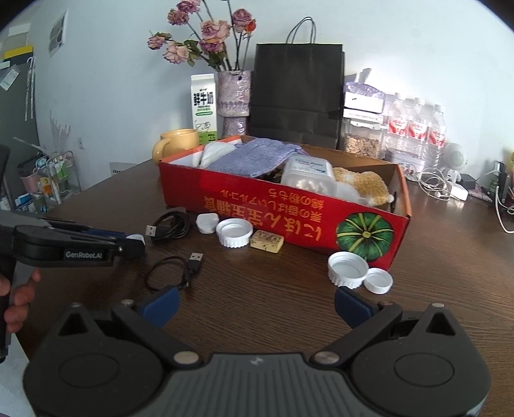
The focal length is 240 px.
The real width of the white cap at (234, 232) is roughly 4.1 cm.
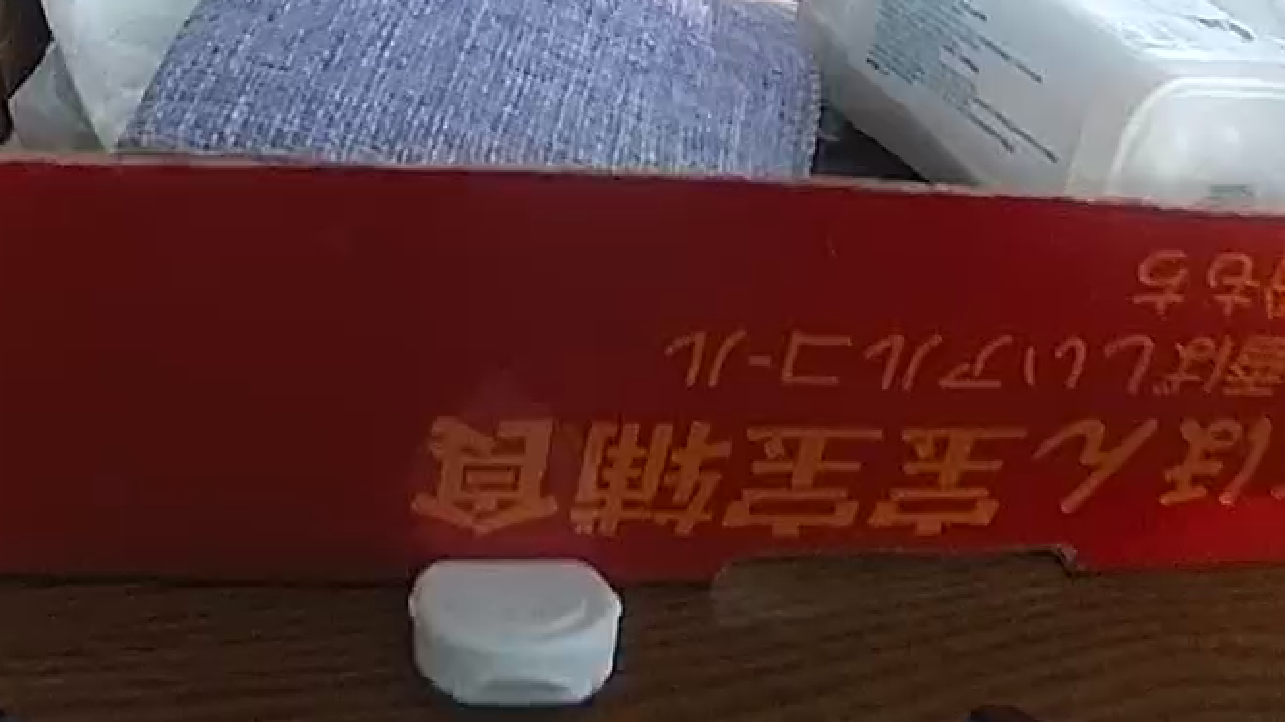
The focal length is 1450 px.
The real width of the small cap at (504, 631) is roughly 2.6 cm.
